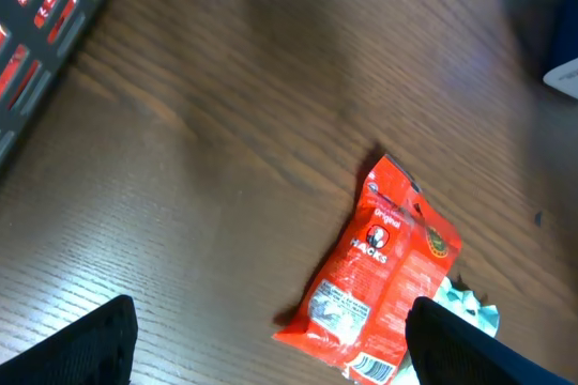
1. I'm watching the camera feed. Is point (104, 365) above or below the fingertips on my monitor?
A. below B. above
A.
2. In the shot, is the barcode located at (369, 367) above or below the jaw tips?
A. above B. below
B.
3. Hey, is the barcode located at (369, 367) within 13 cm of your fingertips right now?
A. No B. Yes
A.
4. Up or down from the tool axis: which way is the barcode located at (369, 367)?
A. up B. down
B.
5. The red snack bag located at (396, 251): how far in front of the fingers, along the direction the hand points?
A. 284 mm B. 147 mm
B.
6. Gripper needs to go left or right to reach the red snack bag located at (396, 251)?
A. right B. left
A.
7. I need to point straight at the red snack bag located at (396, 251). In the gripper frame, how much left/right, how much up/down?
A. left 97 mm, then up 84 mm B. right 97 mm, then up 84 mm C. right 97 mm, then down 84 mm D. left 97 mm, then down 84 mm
C.
